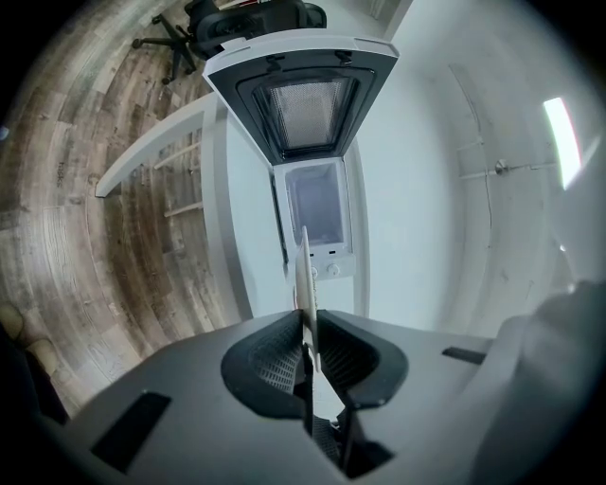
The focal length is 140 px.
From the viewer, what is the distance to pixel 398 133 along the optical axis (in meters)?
1.17

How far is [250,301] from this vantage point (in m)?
0.21

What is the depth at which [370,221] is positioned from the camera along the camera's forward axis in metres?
1.35

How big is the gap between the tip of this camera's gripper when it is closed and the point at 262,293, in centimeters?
19.4

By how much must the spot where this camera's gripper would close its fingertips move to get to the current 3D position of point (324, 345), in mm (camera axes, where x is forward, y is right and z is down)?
(-21, 6, 20)

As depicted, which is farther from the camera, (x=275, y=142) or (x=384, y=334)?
(x=275, y=142)

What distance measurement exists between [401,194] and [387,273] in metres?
0.86

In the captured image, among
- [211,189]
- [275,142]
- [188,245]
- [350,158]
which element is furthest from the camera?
[350,158]

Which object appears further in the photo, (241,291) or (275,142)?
(275,142)

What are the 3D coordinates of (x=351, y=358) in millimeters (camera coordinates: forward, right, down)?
(65, 26, 64)

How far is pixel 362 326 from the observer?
0.07m

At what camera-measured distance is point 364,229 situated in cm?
142.9

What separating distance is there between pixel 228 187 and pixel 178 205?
965mm

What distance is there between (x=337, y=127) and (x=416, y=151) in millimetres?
1671

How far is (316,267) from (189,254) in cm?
93.4

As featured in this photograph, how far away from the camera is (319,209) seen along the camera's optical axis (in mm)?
715

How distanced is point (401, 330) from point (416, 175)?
182.5cm

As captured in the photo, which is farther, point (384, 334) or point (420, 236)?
point (420, 236)

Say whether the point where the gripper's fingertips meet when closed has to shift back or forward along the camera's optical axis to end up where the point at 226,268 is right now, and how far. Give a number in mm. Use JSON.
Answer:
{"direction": "forward", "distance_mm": 95}

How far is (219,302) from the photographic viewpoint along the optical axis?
1.08m

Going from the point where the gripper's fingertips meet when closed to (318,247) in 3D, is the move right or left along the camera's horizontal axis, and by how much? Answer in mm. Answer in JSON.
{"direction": "right", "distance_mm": 41}

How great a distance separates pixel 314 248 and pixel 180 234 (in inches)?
36.41

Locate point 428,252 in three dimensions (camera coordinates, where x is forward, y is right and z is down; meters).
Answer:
(1.391, 1.470, 0.115)

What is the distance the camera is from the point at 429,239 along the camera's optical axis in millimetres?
1362

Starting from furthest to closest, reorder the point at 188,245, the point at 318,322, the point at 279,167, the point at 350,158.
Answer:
1. the point at 350,158
2. the point at 188,245
3. the point at 279,167
4. the point at 318,322

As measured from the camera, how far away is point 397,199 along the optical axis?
4.256 ft

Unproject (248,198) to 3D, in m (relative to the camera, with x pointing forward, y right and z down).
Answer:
(0.267, -0.111, -0.088)
